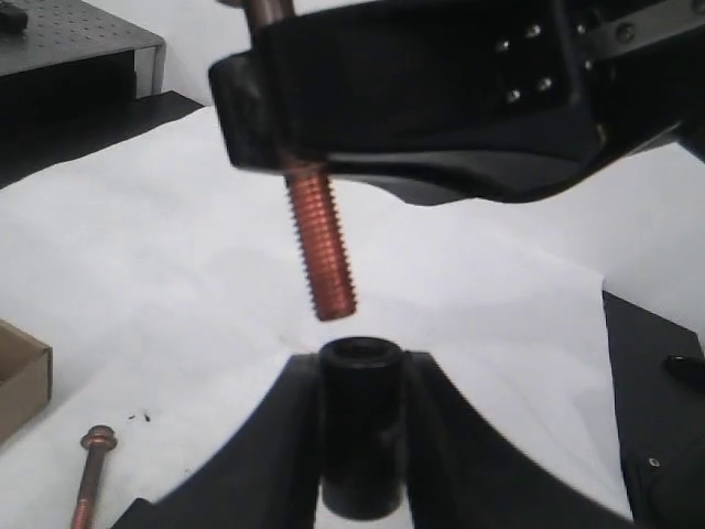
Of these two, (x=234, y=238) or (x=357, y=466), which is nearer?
(x=357, y=466)

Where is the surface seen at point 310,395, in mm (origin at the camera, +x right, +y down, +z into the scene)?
(-8, 27, 97)

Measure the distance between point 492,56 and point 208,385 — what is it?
349mm

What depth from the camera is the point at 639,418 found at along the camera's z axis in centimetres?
49.2

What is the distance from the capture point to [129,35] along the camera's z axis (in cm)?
71.9

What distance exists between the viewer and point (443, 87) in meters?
0.105

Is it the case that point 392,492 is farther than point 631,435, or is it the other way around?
point 631,435

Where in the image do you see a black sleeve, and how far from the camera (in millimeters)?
(358, 442), 103 millimeters

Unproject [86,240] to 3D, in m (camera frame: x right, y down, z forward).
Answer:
(-0.234, 0.000, 0.481)

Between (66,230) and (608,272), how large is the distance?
23.33 inches

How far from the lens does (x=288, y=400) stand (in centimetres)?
9.4

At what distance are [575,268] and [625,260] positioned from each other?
0.057 metres

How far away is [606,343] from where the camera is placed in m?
0.573

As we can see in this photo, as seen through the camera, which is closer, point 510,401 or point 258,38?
point 258,38

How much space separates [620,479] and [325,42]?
45.1 cm

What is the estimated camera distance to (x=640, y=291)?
25.98 inches

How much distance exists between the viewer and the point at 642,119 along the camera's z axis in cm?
12.4

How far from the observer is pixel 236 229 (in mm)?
561
